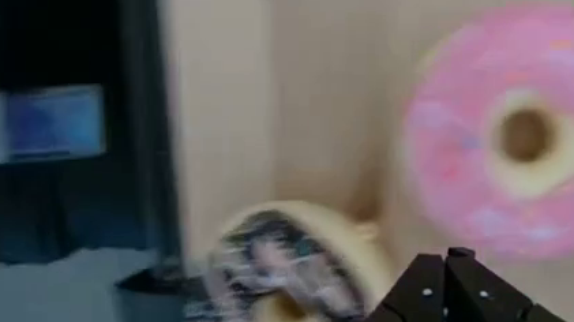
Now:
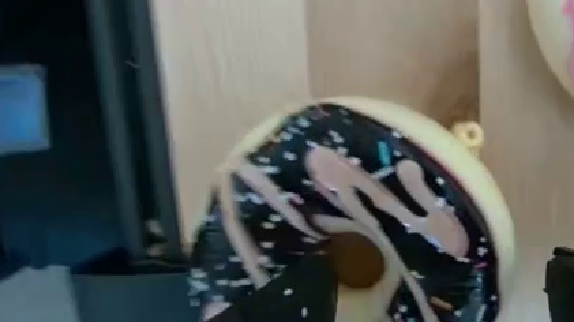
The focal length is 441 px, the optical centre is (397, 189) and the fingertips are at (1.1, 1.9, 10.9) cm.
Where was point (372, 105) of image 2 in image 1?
[305, 211]
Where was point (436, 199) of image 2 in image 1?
[332, 278]
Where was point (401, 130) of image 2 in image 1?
[319, 233]
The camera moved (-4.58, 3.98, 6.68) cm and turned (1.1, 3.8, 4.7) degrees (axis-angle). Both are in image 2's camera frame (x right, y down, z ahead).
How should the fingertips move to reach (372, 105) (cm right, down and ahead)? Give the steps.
In image 1: (305, 211)
Lens distortion: small
Without the rotation = (305, 211) rotated by (-1.1, -3.8, -4.7) degrees = (276, 229)
Shift in y = 229 - 105 = 124 px
Pixels from centre = 229 - 189 = 40 px
Depth = (focal length · move down - pixels from centre · move ahead) / shift = (441 · 3.98 - 40 · 6.68) / 124 = (1755.18 - 267.2) / 124 = 1487.98 / 124 = 12.0 cm
Right of the camera = (x - centre x) · depth / focal length = (372 - 397) · 12.0 / 441 = -0.7 cm
Down from the camera = (y - centre y) · depth / focal length = (105 - 189) · 12.0 / 441 = -2.3 cm
From the fingertips = (right, down, depth) - fingertips = (-0.7, -2.3, 12.0) - (1.1, 1.9, 10.9) = (-1.8, -4.2, 1.1) cm
Is that point where the fingertips would close? no
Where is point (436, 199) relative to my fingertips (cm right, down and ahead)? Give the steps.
In image 1: (332, 278)
Lens distortion: small
Without the rotation = (332, 278) rotated by (-1.1, -3.8, -4.7) degrees = (309, 294)
Shift in x = 309 - 436 = -127 px
Pixels from centre = 309 - 397 = -88 px
Depth = (focal length · move right - pixels from centre · move ahead) / shift = (441 · (-4.58) - (-88) · 6.68) / (-127) = (-2019.78 - (-587.84)) / (-127) = -1431.94 / (-127) = 11.3 cm
Right of the camera = (x - centre x) · depth / focal length = (436 - 397) · 11.3 / 441 = 1.0 cm
Down from the camera = (y - centre y) · depth / focal length = (199 - 189) · 11.3 / 441 = 0.3 cm
From the fingertips = (right, down, depth) - fingertips = (1.0, 0.3, 11.3) - (1.1, 1.9, 10.9) = (-0.1, -1.6, 0.4) cm
Is that point where the fingertips would close? maybe
